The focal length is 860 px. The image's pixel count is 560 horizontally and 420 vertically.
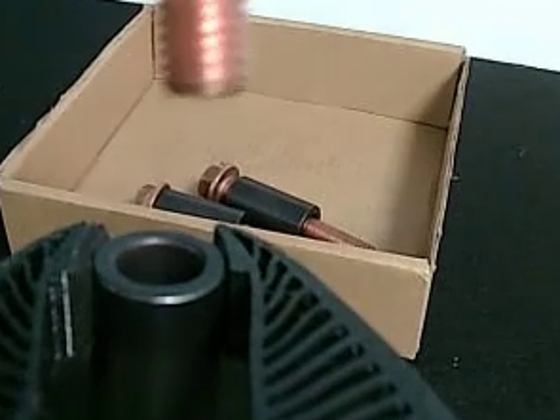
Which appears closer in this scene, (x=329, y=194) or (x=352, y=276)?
(x=352, y=276)

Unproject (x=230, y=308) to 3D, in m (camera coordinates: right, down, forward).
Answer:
(-0.007, 0.014, 0.125)

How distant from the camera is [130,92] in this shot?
0.388 m

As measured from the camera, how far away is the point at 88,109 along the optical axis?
347mm

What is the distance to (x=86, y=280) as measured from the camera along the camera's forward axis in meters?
0.120

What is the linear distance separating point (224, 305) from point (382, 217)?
0.766 feet

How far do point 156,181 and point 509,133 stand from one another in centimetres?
16.6

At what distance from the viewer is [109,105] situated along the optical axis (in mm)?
369

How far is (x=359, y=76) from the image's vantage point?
39.4 cm

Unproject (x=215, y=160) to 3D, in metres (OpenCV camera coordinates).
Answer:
(-0.028, -0.021, 0.379)

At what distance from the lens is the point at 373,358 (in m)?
0.104

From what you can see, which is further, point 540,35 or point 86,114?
point 540,35

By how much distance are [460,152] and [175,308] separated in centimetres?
30.1

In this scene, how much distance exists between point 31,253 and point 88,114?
23.8 cm

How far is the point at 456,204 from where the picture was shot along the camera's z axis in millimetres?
371

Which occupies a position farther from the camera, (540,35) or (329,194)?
(540,35)

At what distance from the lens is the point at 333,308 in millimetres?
112

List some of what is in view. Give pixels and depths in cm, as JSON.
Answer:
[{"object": "cardboard box", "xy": [371, 289], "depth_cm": 28.7}, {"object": "black sleeve", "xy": [152, 409], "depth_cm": 12.3}]
